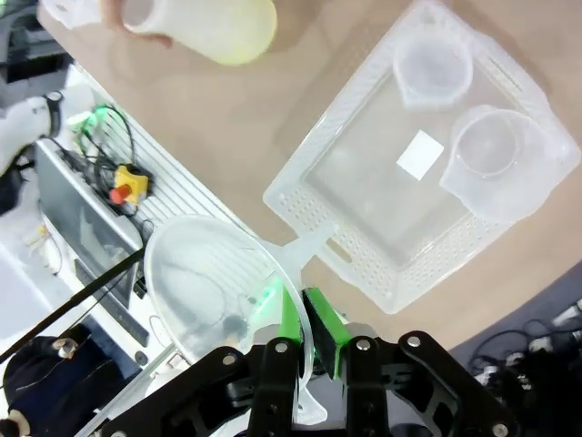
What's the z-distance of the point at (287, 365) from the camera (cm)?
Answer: About 9.4 centimeters.
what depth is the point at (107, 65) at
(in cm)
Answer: About 50.5 centimeters.
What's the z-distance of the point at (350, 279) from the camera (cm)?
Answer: About 38.7 centimeters.
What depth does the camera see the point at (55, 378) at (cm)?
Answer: About 110.0 centimeters.
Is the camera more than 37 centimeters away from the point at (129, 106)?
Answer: Yes.
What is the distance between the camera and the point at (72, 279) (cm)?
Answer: About 117.1 centimeters.
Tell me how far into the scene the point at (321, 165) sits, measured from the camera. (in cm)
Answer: About 41.9 centimeters.
